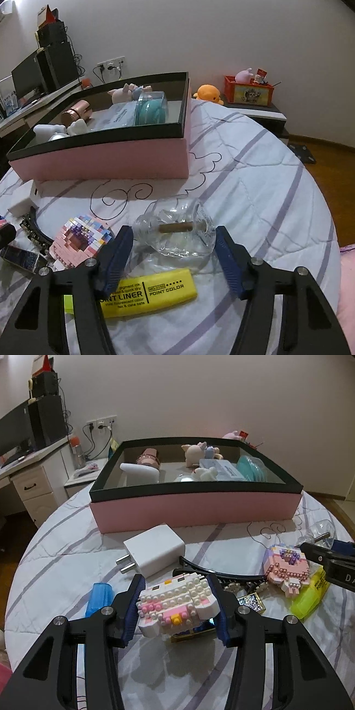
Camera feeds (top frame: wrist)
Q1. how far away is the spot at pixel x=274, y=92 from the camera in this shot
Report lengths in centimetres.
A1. Estimated at 109.1 centimetres.

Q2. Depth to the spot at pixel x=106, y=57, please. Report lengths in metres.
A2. It's about 0.979 metres away.

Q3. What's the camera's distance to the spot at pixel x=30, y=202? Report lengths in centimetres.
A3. The spot at pixel x=30, y=202 sits about 14.4 centimetres away.

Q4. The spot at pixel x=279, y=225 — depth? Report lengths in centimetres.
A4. Its depth is about 11.5 centimetres.

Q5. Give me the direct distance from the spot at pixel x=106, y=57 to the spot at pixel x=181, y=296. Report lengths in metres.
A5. approx 1.462 metres

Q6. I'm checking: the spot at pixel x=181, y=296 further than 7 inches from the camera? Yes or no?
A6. no

